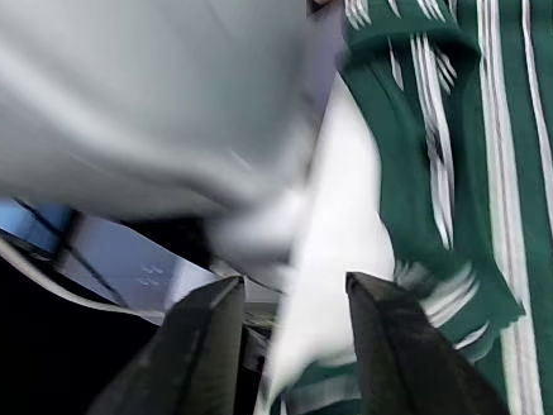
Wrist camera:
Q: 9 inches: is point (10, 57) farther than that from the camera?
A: No
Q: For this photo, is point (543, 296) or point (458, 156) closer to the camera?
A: point (543, 296)
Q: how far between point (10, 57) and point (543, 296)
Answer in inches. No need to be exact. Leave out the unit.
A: 8
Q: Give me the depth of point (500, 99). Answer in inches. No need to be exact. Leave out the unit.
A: 7
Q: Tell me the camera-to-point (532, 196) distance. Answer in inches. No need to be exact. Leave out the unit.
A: 6
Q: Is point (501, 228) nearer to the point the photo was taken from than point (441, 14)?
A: Yes
